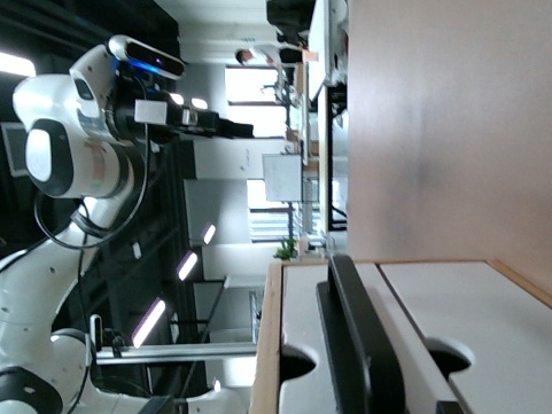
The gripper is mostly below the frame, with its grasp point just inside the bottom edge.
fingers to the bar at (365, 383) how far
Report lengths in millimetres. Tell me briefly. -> The bar at (365, 383) lies roughly 24 millimeters from the fingertips.
